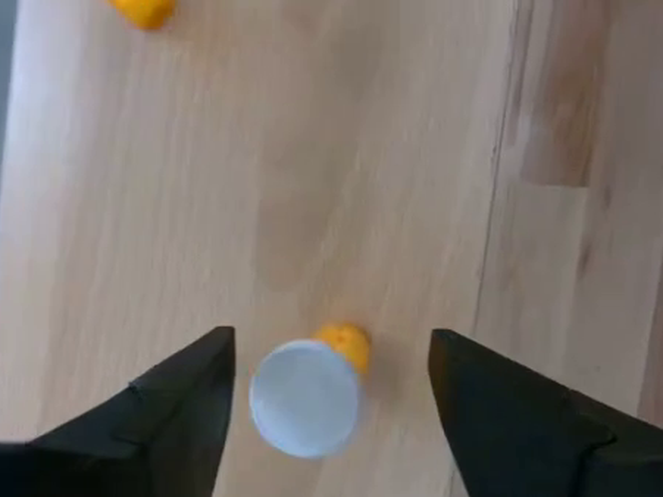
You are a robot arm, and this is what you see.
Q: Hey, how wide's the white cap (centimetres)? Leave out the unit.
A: 2.1
